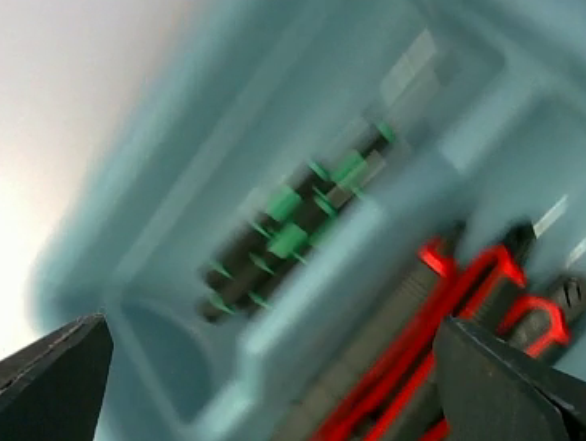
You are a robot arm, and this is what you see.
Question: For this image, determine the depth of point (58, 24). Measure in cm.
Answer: approximately 32.7 cm

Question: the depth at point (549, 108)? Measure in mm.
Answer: approximately 259 mm

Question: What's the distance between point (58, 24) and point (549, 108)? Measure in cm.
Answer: approximately 24.3 cm

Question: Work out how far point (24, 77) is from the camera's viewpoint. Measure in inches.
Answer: approximately 13.3 in

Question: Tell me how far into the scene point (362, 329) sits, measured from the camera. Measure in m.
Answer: approximately 0.287 m

